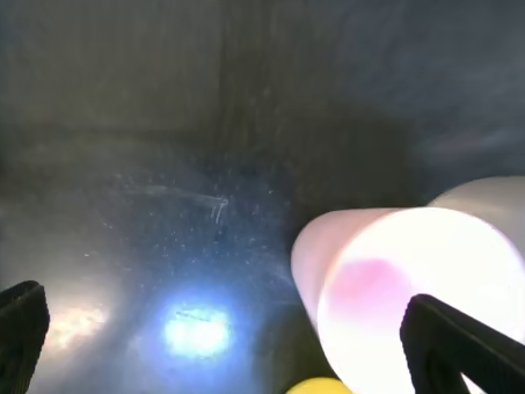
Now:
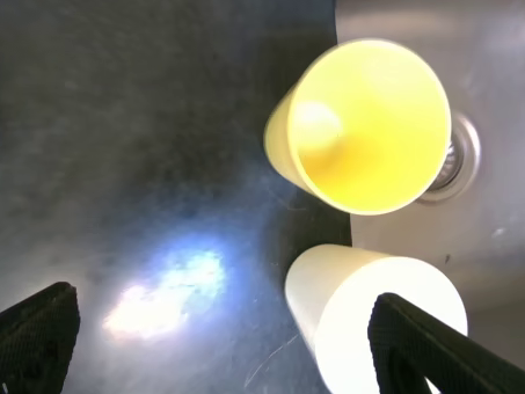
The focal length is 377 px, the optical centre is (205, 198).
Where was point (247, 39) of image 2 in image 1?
[276, 303]
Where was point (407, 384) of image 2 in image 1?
on the gripper
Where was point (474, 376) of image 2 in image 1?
on the gripper
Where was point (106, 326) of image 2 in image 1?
out of view
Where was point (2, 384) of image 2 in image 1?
on the gripper
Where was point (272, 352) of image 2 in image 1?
out of view
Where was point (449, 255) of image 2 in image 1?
out of view
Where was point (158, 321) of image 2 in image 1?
out of view
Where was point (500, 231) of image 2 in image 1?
out of view
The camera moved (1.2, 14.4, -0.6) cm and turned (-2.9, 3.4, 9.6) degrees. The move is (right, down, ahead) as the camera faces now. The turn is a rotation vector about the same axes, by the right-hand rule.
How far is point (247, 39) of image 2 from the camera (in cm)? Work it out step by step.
Same point in image 1: (276, 303)
Lens distortion: small
Without the rotation = (276, 303) rotated by (2.9, -3.4, -9.6) degrees = (267, 271)
Shift in y = 271 − 39 = 232 px
Pixels from centre = 271 − 198 = 73 px
Depth = (focal length × move down − pixels from centre × move ahead) / shift = (377 × 14.4 − 73 × (-0.6)) / 232 = (5428.8 − (-43.8)) / 232 = 5472.6 / 232 = 23.6 cm
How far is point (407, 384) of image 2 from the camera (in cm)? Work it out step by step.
Same point in image 1: it moves with the camera, so can't triangulate
Depth ≈ 7.9 cm
